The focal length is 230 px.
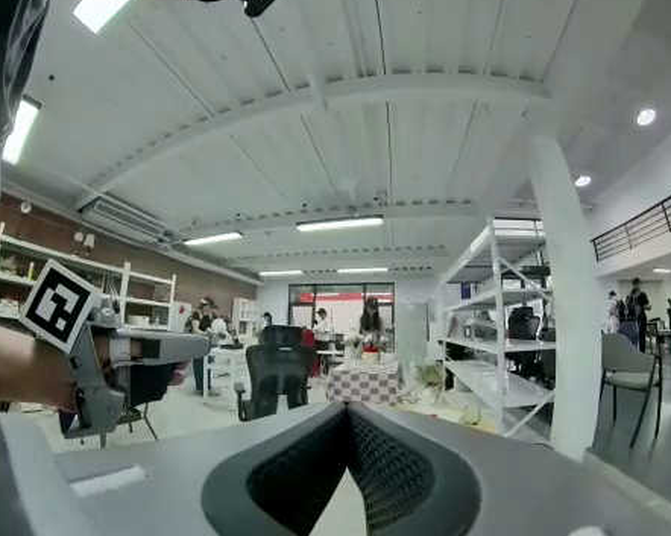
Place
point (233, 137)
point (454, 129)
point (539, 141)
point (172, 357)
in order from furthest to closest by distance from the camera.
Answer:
point (233, 137)
point (454, 129)
point (539, 141)
point (172, 357)

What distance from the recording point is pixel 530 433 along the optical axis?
130.1cm

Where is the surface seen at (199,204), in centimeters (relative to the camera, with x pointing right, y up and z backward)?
(-204.2, 98.1, -316.9)

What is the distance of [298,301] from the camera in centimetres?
501.2

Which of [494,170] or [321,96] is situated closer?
[321,96]

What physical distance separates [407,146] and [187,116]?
2.07 m

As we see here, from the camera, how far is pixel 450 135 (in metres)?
1.87

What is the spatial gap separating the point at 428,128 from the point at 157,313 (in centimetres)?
513.4

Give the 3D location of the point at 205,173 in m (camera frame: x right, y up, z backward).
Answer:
(-1.557, 1.146, -2.498)

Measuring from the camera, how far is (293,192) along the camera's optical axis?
9.706ft

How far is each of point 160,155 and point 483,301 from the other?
333.7 cm

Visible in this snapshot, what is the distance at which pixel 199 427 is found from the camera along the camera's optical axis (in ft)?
6.46

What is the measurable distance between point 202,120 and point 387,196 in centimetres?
229.4

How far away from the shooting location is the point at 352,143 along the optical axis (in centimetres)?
211.8

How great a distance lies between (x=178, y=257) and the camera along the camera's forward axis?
175.80 inches

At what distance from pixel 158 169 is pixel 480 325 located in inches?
162.71

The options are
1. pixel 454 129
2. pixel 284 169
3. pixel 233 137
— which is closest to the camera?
pixel 454 129

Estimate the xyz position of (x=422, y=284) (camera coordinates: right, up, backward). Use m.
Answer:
(2.081, -0.384, -5.221)

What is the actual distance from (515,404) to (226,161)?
346.9cm

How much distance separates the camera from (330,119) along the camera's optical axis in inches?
72.37

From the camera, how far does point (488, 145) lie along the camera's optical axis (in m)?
1.88

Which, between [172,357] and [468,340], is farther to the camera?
[468,340]

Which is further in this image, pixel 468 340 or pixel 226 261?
pixel 226 261
